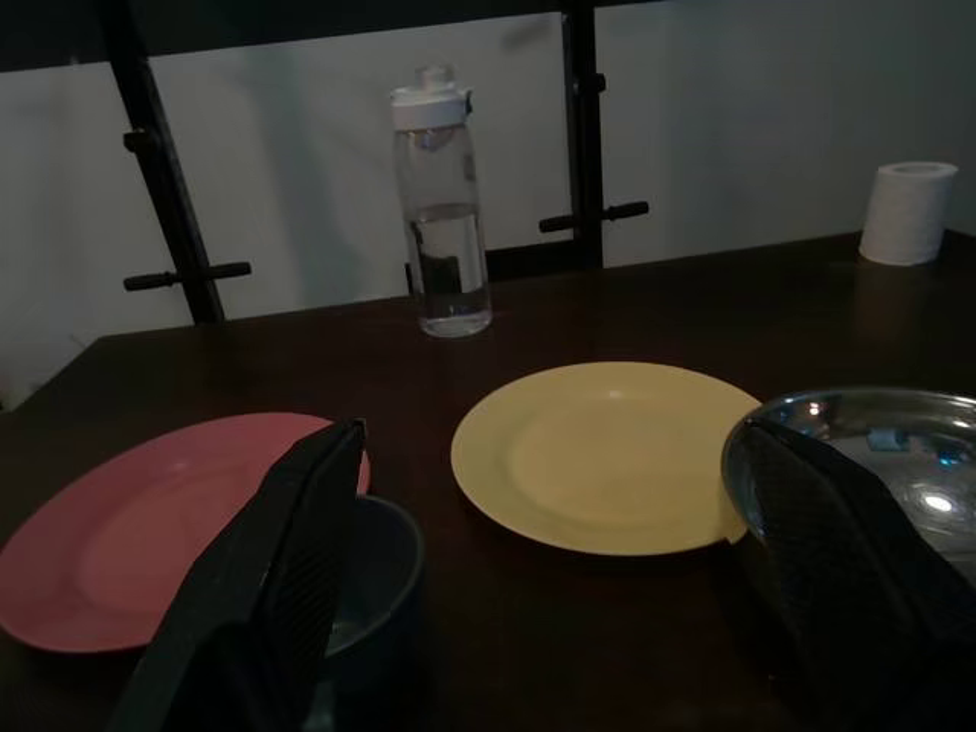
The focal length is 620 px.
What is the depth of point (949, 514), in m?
0.267
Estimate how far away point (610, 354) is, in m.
0.531
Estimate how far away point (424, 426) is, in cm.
45.4
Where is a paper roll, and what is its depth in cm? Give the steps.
Location: (906, 212)
Endpoints: (895, 266), (918, 162)
Size in pixels = sqrt((918 - 895)^2 + (266 - 162)^2) = 107 px
True size: about 10.7 cm
Distance = focal length * true size / size in pixels = 620 * 10.7 / 107 = 62.0 cm
